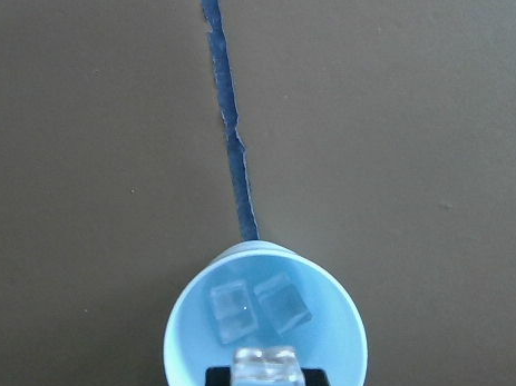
(1) Edge to edge, how wide is the ice cube at pixel x=281, y=302, in mm? Digits only.
Solution: 21
(2) How much distance separates the camera from the ice cube at pixel x=281, y=302, in mm? Digits only.
Solution: 268
